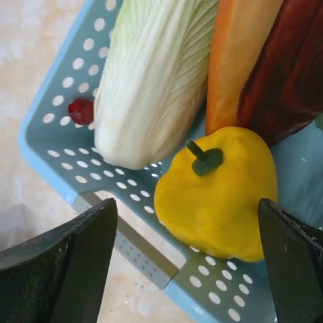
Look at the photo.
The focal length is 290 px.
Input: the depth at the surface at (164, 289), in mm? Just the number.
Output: 170
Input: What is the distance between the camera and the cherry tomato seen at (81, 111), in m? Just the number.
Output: 0.221
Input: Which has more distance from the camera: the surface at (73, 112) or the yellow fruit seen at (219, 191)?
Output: surface at (73, 112)
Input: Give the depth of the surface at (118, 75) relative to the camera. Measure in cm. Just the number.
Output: 18.0
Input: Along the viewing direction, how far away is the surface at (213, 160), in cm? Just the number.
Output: 16.3
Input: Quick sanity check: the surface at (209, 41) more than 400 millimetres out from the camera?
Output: No.
